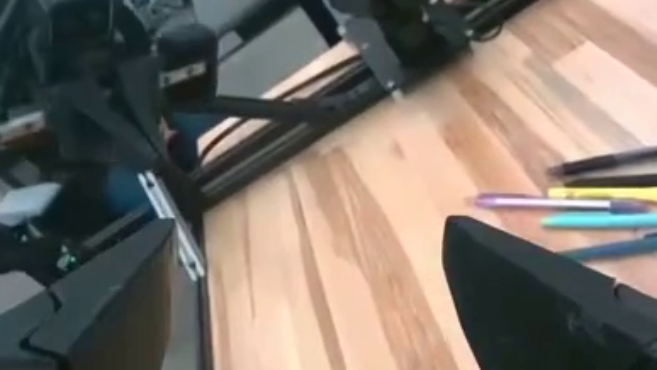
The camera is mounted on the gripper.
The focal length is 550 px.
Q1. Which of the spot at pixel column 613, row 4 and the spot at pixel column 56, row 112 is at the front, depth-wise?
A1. the spot at pixel column 56, row 112

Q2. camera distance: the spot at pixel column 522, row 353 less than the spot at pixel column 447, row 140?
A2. yes

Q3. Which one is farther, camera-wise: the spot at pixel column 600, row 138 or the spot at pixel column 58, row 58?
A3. the spot at pixel column 600, row 138

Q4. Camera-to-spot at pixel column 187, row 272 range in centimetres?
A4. about 68.6 cm

